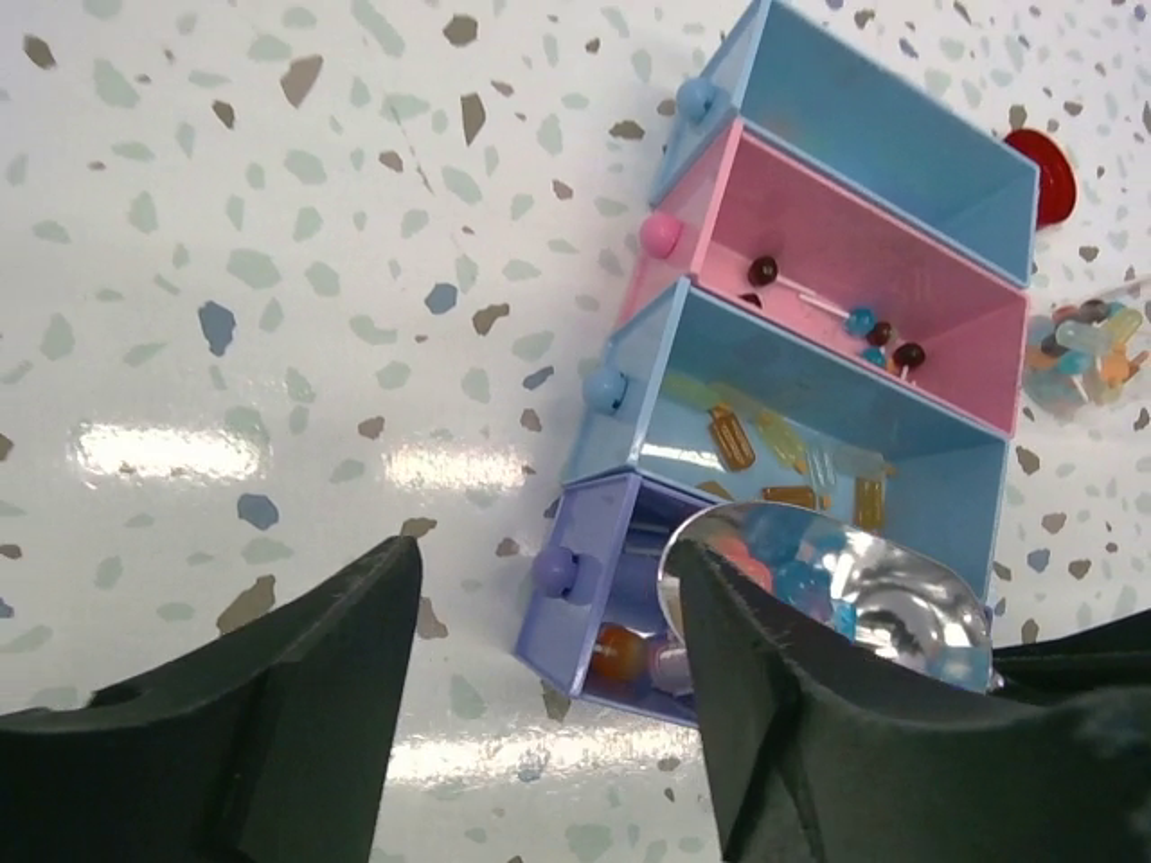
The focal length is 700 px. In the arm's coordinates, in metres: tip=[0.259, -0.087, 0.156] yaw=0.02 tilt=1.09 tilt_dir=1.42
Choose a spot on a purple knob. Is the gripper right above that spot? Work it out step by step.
Purple knob: at (553, 567)
Going straight down, the gripper lands at: (450, 571)
Error right in the image ≈ 0.031 m
Error up in the image ≈ 0.000 m
Image right, in the arm's axes = (cos(yaw), sin(yaw)) = (cos(0.02), sin(0.02)) = (1.000, 0.020)
Image up, in the arm's axes = (-sin(yaw), cos(yaw)) = (-0.020, 1.000)
Move = error right × image right + error up × image up = 0.031 × (1.000, 0.020) + 0.000 × (-0.020, 1.000) = (0.031, 0.001) m
Goal = tip + move = (0.259, -0.087) + (0.031, 0.001) = (0.290, -0.086) m
Distance to move = √(0.031² + 0.001²) = 0.031 m
Lined up (within 0.02 m)? 0.031 ≥ 0.02, so no
